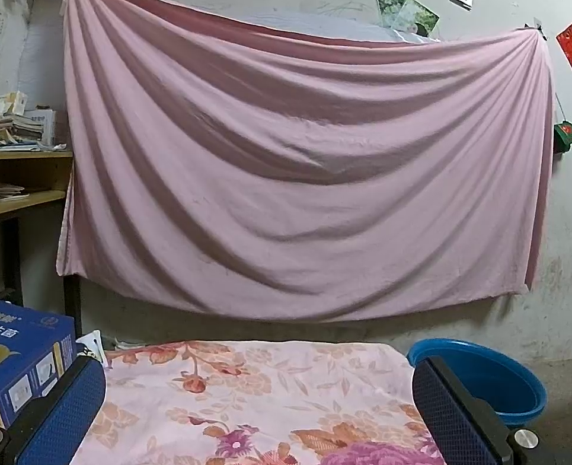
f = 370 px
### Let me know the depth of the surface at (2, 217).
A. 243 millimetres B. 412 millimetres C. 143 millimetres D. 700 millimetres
D.

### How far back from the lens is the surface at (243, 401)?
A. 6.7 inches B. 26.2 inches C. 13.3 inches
C.

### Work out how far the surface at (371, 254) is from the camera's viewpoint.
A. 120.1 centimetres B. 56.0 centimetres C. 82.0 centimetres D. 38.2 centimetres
A.

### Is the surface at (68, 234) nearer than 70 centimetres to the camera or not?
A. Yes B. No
B.

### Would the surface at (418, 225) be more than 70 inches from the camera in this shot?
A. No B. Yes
A.

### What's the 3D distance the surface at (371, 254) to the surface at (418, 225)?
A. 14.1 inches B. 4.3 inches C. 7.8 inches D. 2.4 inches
C.

